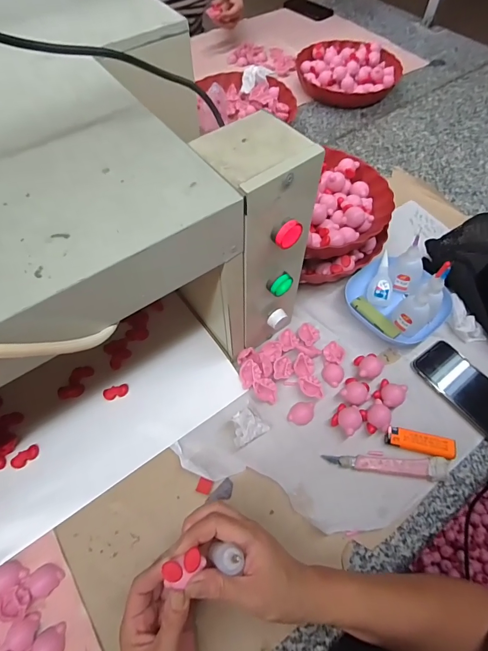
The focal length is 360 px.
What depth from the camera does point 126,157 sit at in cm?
29.8

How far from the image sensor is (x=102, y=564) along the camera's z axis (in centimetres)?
39.0

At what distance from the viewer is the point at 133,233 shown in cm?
25.6

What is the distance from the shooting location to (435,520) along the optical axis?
406 millimetres

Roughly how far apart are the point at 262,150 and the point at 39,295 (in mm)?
206

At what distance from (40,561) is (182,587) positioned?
0.659ft

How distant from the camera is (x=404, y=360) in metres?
0.51

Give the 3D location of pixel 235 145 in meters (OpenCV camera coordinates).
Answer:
(-0.007, -0.153, 0.306)

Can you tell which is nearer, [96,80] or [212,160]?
[212,160]

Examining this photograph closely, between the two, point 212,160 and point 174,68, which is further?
point 174,68

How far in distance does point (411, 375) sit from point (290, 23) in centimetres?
110.6

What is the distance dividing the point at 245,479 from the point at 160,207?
12.71 inches

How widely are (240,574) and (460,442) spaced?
0.31 m

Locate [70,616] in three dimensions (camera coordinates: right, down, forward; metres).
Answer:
(-0.178, 0.297, 0.367)

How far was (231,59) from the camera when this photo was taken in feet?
3.08

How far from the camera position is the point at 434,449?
435 millimetres

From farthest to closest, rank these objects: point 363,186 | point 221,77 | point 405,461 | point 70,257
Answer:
point 221,77, point 363,186, point 405,461, point 70,257

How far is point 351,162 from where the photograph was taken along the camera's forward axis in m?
0.58

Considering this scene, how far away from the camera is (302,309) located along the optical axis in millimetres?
543

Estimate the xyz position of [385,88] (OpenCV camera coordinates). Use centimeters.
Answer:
(32.0, -53.6, 81.2)

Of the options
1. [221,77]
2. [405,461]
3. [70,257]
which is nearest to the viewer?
[70,257]

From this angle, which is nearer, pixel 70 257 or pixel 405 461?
pixel 70 257

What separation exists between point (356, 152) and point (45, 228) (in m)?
0.69
